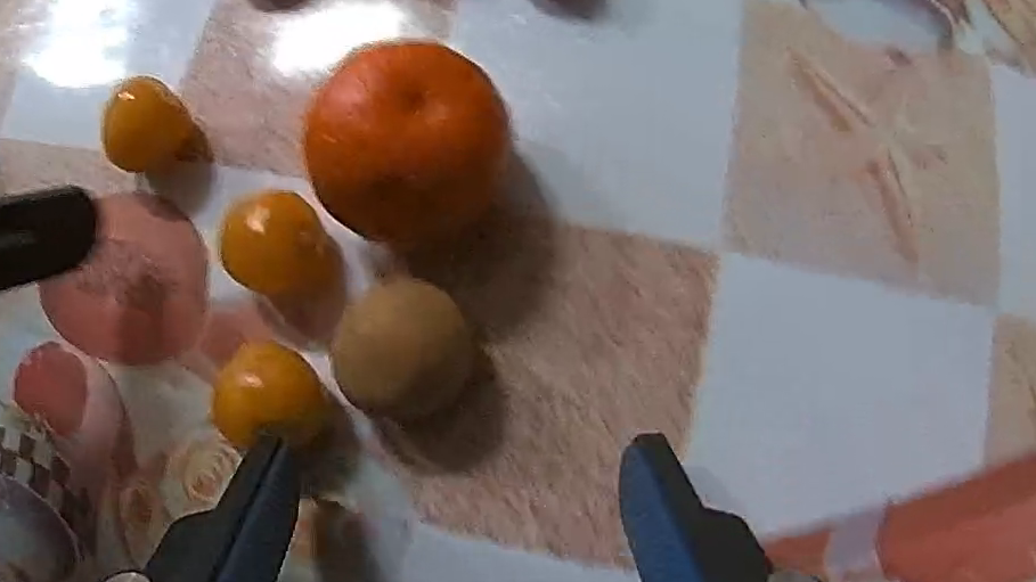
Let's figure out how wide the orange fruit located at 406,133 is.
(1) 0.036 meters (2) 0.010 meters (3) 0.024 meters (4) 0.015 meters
1

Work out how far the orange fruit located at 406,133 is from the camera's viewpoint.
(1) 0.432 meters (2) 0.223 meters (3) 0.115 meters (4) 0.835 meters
3

